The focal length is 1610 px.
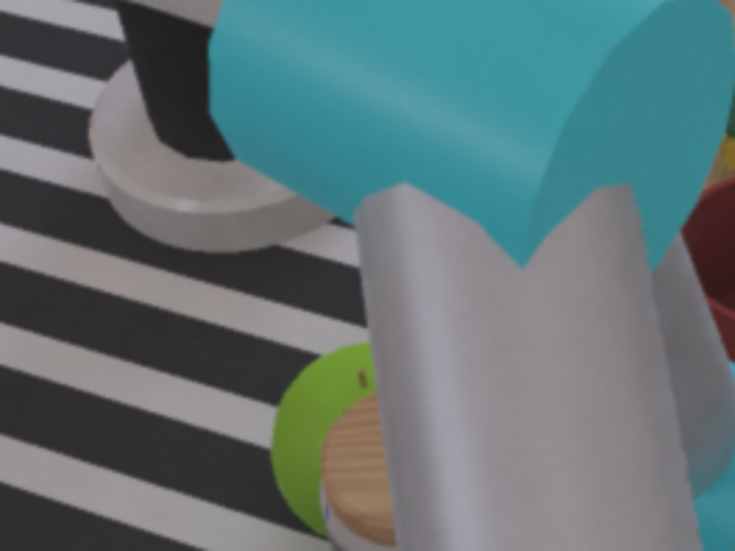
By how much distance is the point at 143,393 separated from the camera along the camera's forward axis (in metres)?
0.74

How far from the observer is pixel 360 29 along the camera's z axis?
0.917 feet

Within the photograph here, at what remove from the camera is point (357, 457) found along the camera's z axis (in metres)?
0.53

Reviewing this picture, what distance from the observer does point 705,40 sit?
0.936 feet

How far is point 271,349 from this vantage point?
0.75m
